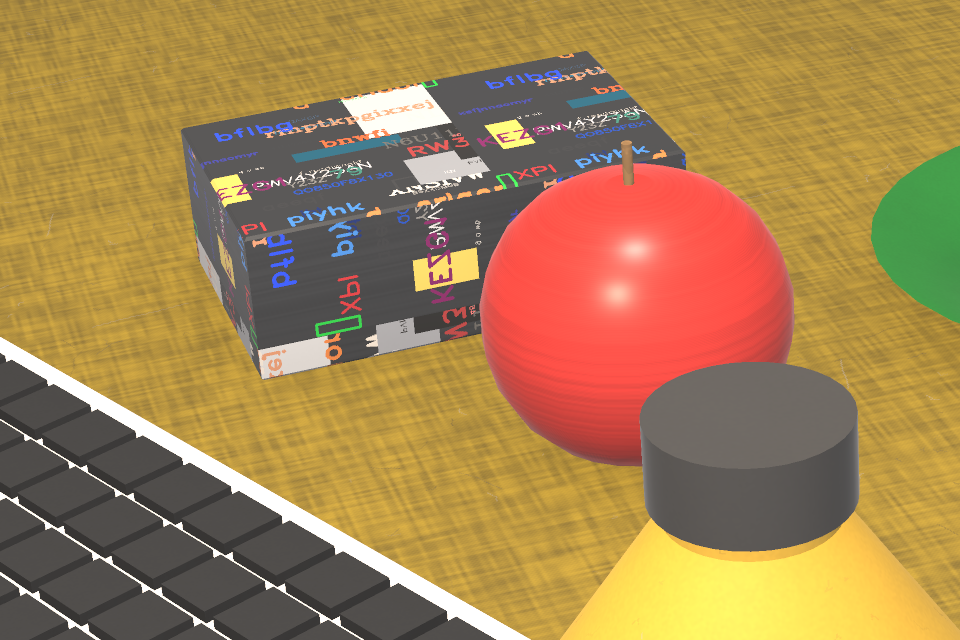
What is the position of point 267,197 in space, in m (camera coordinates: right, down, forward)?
(-0.054, -0.031, 0.743)

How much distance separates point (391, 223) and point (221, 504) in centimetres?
10.8

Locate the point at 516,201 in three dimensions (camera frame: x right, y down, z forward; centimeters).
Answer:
(0.9, -3.0, 74.1)

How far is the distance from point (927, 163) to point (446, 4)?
0.762 feet

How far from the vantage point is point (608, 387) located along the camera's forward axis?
65.3 cm

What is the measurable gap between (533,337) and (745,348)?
0.156 ft

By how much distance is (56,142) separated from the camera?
0.888m

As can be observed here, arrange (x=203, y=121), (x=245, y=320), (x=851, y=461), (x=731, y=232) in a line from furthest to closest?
(x=203, y=121), (x=245, y=320), (x=731, y=232), (x=851, y=461)

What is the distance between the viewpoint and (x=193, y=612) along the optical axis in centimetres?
62.0

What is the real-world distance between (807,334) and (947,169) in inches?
2.91

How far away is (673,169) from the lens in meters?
0.678

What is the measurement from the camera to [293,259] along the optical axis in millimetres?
729

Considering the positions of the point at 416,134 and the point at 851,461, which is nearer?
the point at 851,461

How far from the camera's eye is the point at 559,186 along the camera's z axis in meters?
0.679

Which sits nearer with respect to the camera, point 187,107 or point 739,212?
point 739,212

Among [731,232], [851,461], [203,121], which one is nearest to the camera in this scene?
[851,461]

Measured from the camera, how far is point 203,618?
2.025ft

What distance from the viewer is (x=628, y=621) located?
1.339ft

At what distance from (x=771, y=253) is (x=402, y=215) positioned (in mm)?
108

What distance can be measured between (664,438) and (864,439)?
0.986 ft

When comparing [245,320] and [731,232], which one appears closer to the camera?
[731,232]

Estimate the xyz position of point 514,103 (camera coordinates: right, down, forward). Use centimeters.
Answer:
(0.9, -5.8, 78.4)

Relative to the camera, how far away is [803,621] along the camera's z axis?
1.306 feet
